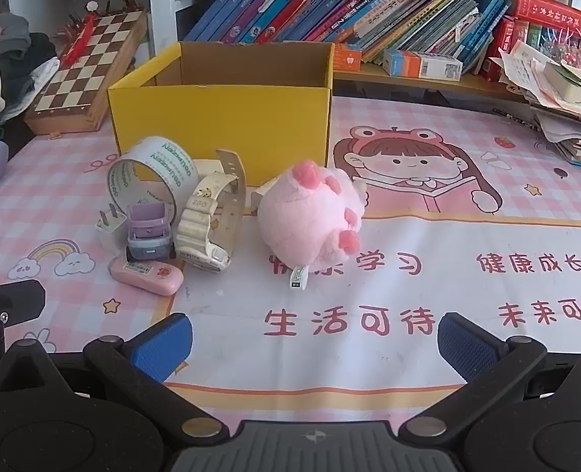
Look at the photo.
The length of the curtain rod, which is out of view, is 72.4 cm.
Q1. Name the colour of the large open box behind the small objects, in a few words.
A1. Yellow

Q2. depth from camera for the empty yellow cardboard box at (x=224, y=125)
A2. 36.8 cm

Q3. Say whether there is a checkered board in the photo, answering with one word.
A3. Yes

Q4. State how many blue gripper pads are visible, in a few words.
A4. Two pads

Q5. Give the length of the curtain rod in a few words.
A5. 72.4 cm

